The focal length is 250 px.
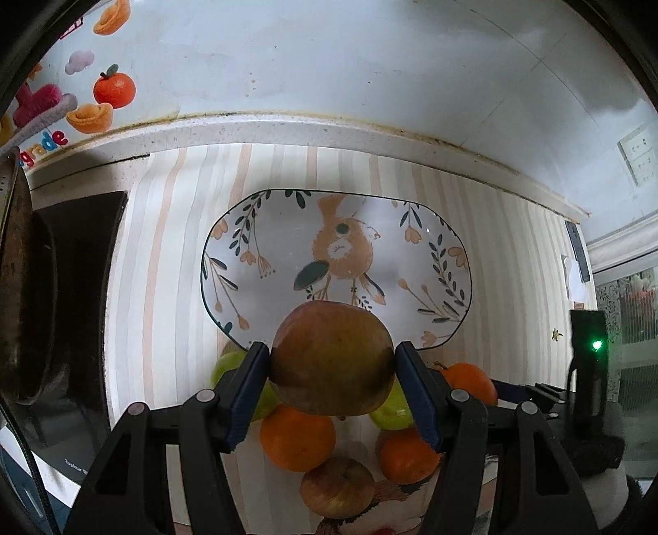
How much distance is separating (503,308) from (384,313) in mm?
195

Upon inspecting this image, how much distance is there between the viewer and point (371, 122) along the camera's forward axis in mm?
259

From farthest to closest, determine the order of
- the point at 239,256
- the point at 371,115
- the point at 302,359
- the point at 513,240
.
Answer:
the point at 513,240, the point at 371,115, the point at 239,256, the point at 302,359

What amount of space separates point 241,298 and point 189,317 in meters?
0.058

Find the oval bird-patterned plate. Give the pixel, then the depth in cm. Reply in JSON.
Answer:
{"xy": [337, 231], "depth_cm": 25.6}

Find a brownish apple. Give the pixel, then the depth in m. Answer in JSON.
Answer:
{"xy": [331, 358], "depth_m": 0.098}

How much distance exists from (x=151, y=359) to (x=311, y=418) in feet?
0.545

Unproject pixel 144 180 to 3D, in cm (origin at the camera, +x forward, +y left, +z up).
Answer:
(23.0, 22.9, 12.1)

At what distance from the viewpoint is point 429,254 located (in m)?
0.272

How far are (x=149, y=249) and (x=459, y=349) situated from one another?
366 millimetres

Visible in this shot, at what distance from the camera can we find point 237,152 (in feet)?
0.861

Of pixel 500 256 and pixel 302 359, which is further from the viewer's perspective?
pixel 500 256

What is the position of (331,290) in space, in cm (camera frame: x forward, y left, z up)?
(24.1, -0.1, -1.1)

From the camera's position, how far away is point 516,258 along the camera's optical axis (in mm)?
321

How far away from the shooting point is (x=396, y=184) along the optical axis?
0.972 ft

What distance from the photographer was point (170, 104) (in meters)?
0.189

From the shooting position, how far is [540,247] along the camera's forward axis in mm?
347

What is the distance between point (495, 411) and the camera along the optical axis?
6.3 cm

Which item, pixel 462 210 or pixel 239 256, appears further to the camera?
pixel 462 210

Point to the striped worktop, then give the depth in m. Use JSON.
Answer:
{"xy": [164, 288], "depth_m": 0.213}
